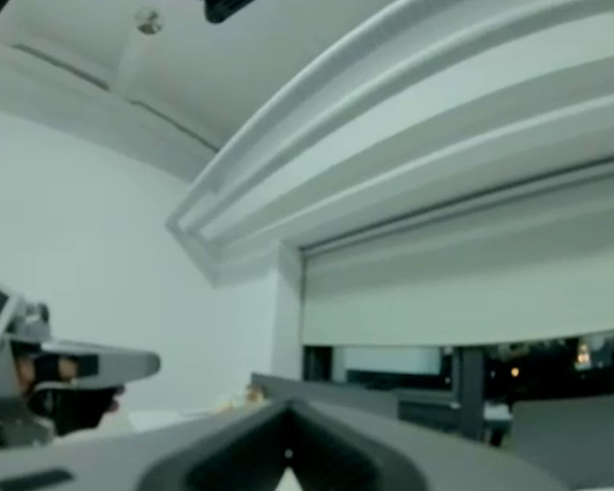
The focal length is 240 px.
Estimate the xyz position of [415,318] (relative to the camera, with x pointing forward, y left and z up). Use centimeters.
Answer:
(98.8, -47.8, -30.6)

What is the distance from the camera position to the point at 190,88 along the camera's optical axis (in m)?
2.043

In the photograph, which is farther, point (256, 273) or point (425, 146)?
point (256, 273)

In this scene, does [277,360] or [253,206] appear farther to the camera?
[253,206]

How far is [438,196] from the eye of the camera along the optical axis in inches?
39.68

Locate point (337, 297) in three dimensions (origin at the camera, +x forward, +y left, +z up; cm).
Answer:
(131.7, -17.3, -28.4)

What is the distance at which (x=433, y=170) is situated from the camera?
93.4 centimetres

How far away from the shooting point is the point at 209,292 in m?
1.867

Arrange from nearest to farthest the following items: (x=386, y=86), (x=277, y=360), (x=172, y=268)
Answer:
(x=386, y=86) → (x=277, y=360) → (x=172, y=268)

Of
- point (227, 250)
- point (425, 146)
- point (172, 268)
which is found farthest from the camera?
point (227, 250)

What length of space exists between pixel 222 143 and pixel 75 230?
1751mm

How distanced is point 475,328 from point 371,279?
20.98 inches

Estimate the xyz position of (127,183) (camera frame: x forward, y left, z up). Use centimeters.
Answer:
(160.2, 136.5, 51.9)

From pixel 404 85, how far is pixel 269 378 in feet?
4.417

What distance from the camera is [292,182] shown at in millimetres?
1405

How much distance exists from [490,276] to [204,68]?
2563 millimetres

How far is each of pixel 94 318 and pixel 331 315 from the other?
1492mm

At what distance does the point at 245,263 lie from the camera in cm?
170.9

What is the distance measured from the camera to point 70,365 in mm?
128

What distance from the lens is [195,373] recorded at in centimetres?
153.6

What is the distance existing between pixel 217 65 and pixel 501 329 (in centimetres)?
265.2

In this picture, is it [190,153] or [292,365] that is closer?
[292,365]

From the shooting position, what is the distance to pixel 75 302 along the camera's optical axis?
1113 millimetres
